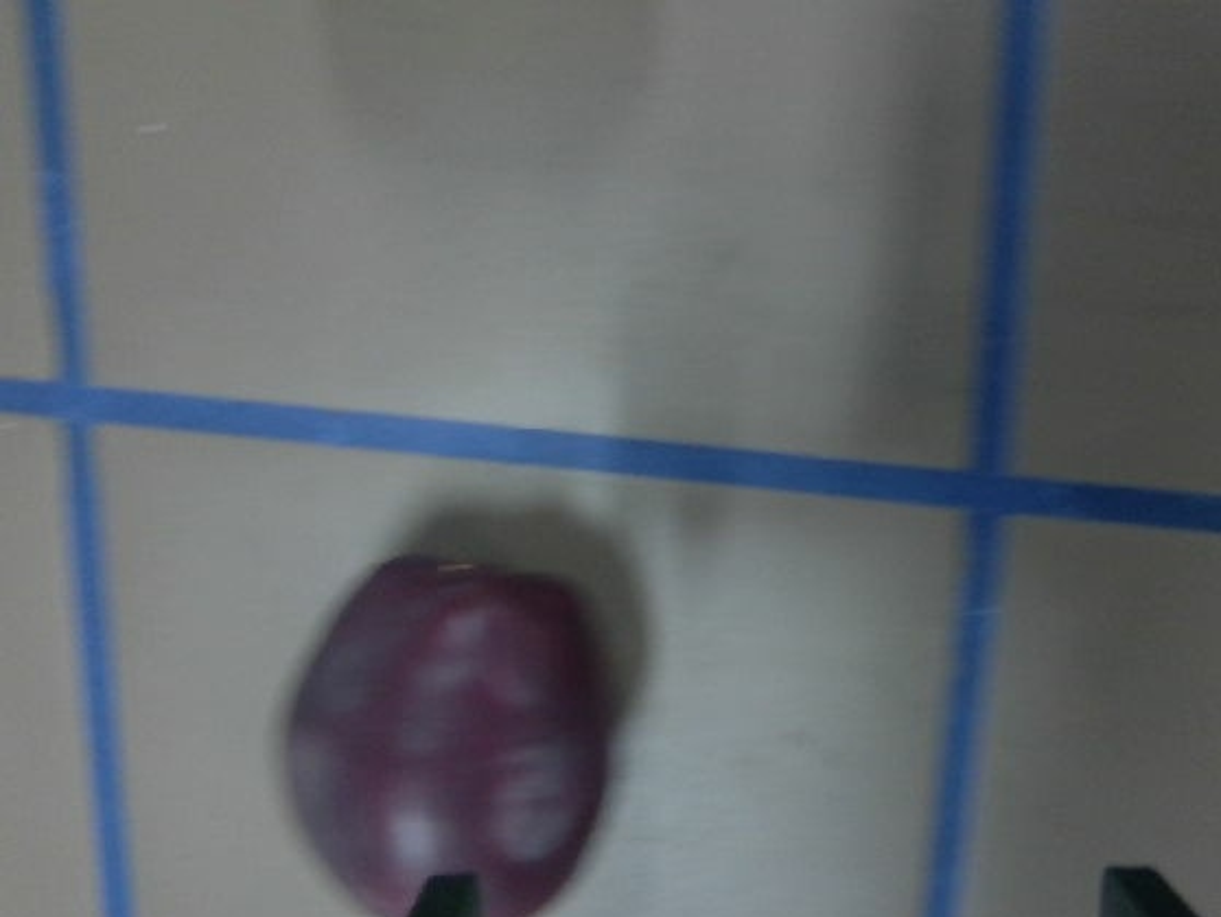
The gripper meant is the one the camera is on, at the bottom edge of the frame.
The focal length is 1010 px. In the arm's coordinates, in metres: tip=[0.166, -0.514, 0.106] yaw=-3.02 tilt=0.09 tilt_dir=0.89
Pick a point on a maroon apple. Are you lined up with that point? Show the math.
Maroon apple: at (449, 712)
Spot straight below the gripper: (781, 666)
Gap right in the image ≈ -0.077 m
Gap up in the image ≈ 0.004 m
Image right, in the arm's axes = (cos(yaw), sin(yaw)) = (cos(-3.02), sin(-3.02)) = (-0.993, -0.121)
Image up, in the arm's axes = (-sin(yaw), cos(yaw)) = (0.121, -0.993)
Move = gap right · image right + gap up · image up = -0.077 · (-0.993, -0.121) + 0.004 · (0.121, -0.993) = (0.077, 0.005) m
Target = tip + move = (0.166, -0.514) + (0.077, 0.005) = (0.243, -0.509) m
Distance to move = √(0.077² + 0.005²) = 0.077 m
Lined up (within 0.02 m)? 0.077 ≥ 0.02, so no
